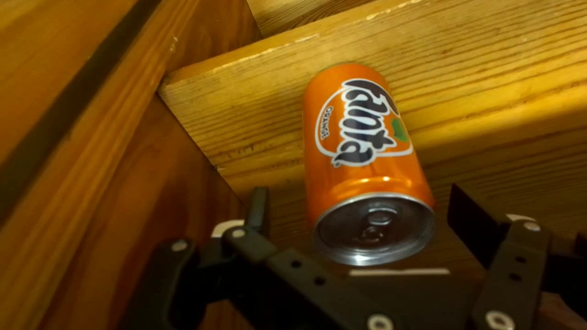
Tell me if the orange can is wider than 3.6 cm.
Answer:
Yes.
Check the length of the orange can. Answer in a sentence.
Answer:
It's about 11.4 cm long.
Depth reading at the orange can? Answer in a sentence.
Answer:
It's about 13.8 cm away.
